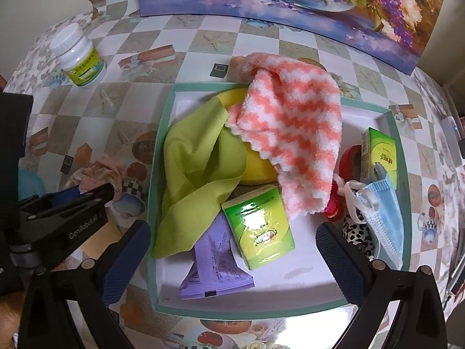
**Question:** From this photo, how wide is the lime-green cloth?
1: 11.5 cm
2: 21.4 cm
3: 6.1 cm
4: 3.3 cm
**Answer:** 3

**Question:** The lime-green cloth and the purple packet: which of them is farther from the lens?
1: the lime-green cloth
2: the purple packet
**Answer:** 1

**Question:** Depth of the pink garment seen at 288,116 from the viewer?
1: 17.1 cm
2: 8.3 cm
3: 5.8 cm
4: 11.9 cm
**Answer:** 1

